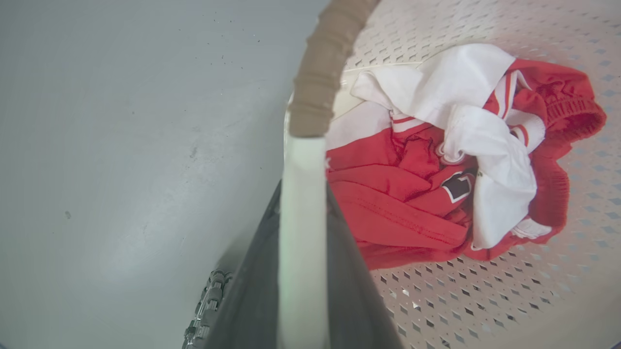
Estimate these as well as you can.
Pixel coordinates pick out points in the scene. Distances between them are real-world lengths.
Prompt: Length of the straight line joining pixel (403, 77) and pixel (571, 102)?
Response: Approximately 5.7 in

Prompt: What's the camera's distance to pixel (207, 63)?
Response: Approximately 8.4 in

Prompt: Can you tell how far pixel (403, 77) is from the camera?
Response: Approximately 8.4 in

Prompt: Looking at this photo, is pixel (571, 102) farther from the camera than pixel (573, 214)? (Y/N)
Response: N

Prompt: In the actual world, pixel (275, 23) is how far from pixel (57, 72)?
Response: Approximately 7.7 in

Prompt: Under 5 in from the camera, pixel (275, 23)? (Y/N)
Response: N

